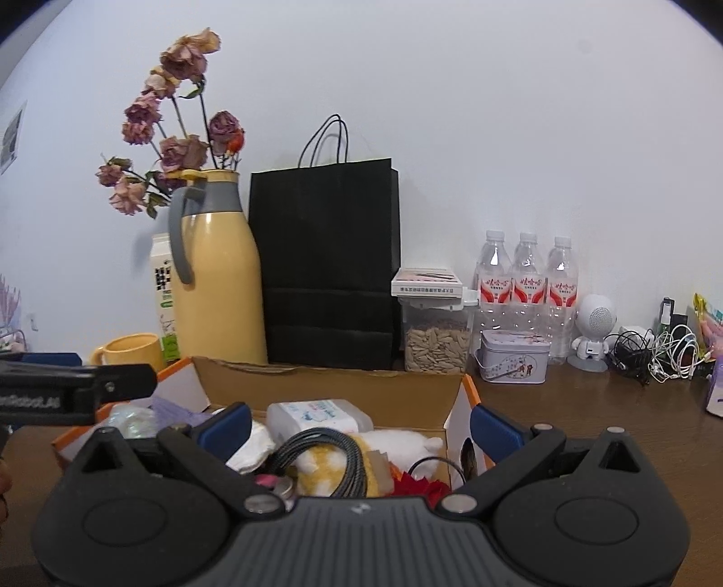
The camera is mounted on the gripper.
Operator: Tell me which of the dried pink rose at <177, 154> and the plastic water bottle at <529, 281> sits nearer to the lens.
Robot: dried pink rose
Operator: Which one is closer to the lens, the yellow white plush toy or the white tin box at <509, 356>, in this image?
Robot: yellow white plush toy
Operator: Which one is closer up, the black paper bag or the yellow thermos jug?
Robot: yellow thermos jug
